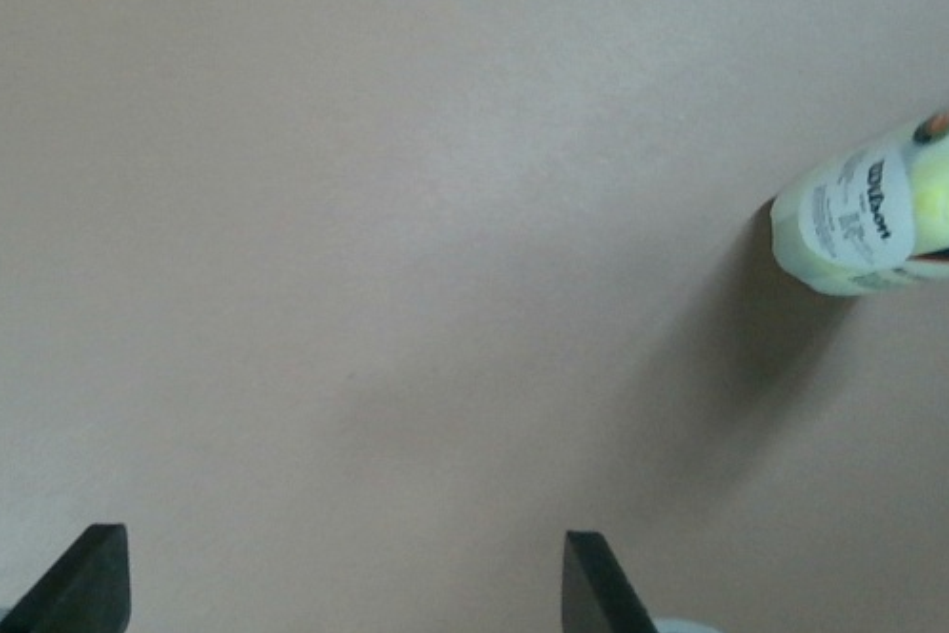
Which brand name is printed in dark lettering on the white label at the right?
Wilson

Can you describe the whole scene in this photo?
A clear container with a white label and something bright yellow-green inside lies at the right edge of a plain greyish-beige surface, casting a soft shadow. Two dark gripper fingers reach in from the bottom, and a sliver of a pale object shows beside the right one. Most of the surface is empty.

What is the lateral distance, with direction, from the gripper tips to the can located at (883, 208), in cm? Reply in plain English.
In the left-right direction, the can located at (883, 208) is displaced from the claw by 22.8 cm to the right.

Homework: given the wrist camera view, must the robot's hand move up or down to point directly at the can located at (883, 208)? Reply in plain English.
In the camera picture, the vertical way to aim at the can located at (883, 208) is up.

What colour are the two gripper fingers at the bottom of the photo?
The gripper fingers are dark grey to black.

